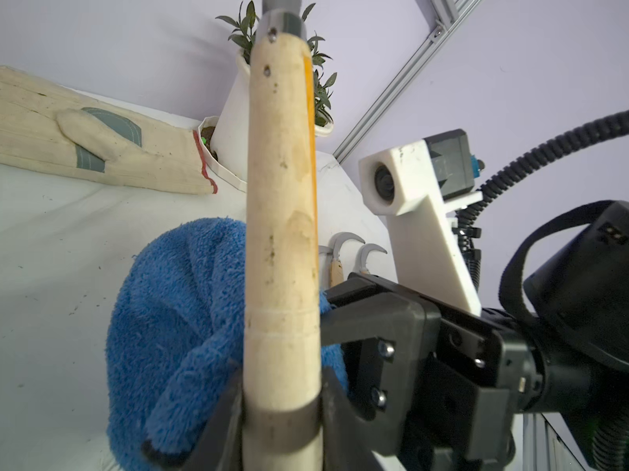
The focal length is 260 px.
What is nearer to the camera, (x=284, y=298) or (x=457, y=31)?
(x=284, y=298)

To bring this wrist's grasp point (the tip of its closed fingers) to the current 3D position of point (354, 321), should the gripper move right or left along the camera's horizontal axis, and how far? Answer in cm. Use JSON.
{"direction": "right", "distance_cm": 2.8}

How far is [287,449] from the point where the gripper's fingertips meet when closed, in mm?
25

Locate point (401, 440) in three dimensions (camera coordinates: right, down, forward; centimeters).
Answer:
(3.8, 8.7, 12.6)

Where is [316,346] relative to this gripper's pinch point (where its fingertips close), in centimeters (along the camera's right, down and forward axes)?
(1.1, -1.9, -1.8)

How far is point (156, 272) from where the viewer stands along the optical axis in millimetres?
122

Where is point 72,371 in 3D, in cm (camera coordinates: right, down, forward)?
(-16.8, 8.9, 16.8)

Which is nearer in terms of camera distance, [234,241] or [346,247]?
[234,241]

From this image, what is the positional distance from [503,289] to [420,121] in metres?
0.661

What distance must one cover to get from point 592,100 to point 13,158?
0.890 m

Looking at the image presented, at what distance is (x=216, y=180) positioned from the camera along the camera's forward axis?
38.7 centimetres

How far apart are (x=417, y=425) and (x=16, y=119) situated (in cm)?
38.7

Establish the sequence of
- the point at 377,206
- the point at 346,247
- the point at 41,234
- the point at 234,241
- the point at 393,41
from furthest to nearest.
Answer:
the point at 393,41, the point at 346,247, the point at 41,234, the point at 377,206, the point at 234,241

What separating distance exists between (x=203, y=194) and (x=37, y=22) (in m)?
0.254

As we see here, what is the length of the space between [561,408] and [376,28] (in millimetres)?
638

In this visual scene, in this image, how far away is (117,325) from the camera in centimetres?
12.2

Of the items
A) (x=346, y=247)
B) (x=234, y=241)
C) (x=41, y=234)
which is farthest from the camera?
(x=346, y=247)

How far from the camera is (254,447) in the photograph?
0.071 metres

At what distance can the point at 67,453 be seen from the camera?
0.482ft

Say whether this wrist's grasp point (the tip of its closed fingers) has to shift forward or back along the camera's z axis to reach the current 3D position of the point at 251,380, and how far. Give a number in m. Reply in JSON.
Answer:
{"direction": "back", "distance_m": 0.024}

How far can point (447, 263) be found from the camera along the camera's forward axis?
13.6 centimetres

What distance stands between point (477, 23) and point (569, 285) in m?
0.723

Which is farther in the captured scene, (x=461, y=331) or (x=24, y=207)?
(x=24, y=207)

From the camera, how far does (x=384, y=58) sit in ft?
2.135

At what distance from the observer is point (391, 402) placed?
4.85 inches

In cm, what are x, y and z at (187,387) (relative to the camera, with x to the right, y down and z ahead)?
(-4.5, 5.0, 8.9)

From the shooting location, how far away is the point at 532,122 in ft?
2.017
